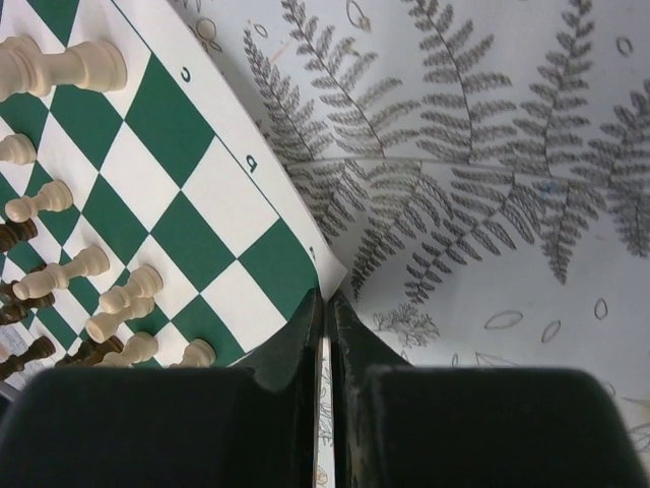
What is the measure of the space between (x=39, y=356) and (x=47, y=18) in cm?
25.1

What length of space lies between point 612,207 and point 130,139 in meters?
0.173

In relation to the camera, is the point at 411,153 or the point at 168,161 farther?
the point at 168,161

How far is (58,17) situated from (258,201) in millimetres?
111

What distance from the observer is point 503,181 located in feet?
0.349

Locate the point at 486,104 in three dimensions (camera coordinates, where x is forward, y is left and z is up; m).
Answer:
(0.101, -0.040, 0.037)

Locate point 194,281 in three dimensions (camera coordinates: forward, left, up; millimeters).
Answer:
(187, 63, -15)

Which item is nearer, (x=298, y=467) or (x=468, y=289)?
(x=298, y=467)

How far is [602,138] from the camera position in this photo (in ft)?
0.303

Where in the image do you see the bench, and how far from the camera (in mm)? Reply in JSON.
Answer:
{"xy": [488, 183], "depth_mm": 108}

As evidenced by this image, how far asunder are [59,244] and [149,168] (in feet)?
0.373

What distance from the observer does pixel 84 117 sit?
6.90 inches

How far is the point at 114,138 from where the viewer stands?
0.565ft

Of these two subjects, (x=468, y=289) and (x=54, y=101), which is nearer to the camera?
(x=468, y=289)

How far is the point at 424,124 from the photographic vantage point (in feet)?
0.360

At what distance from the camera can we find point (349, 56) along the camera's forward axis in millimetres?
111

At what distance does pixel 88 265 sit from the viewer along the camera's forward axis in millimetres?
213

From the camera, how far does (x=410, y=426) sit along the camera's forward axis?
0.099 ft
